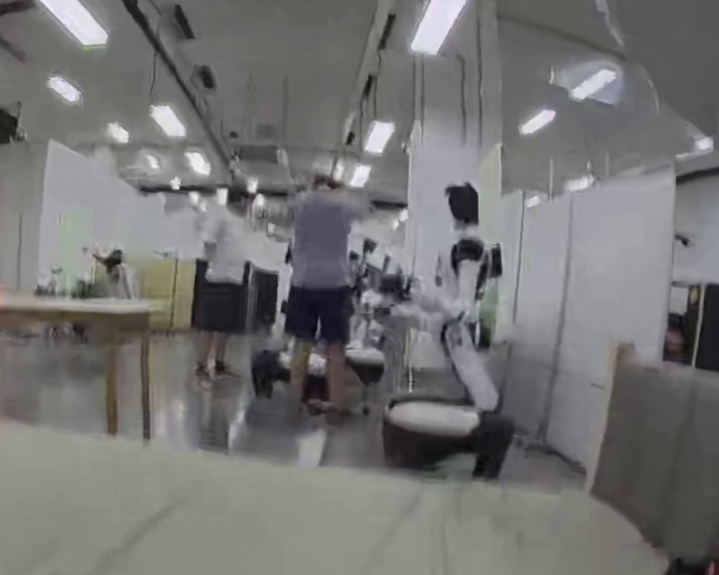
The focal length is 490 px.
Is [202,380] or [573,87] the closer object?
[202,380]

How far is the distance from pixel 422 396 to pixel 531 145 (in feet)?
22.320

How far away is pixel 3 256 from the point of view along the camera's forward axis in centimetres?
606.1

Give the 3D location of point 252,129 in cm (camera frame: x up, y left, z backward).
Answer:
(298.2, 182.9, -879.2)

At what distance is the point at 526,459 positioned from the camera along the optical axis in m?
2.984

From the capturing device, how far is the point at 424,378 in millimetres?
5030

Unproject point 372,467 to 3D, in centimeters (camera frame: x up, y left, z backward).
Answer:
(-94.9, -9.5, -250.8)

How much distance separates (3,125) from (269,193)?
15.181 feet

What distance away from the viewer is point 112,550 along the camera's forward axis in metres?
0.546

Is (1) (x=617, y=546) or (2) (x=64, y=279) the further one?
(2) (x=64, y=279)

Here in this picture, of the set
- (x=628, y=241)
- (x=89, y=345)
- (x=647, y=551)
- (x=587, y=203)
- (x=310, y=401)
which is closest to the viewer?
(x=647, y=551)

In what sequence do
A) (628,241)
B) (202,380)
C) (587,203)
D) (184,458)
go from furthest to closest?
1. (202,380)
2. (587,203)
3. (628,241)
4. (184,458)

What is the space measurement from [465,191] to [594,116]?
6.876 meters

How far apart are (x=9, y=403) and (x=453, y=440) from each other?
3.199 meters

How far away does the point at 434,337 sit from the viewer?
277.0cm

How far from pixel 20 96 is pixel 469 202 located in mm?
7883

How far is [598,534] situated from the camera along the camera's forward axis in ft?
2.766

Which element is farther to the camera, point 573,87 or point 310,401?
point 573,87

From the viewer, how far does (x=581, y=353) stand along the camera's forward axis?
10.090ft

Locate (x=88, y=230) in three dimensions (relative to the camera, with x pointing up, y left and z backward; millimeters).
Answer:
(1161, 4469, -7447)

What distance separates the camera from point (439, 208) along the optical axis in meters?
6.140

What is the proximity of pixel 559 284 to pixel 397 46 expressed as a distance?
510.6 cm

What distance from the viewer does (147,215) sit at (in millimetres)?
7883
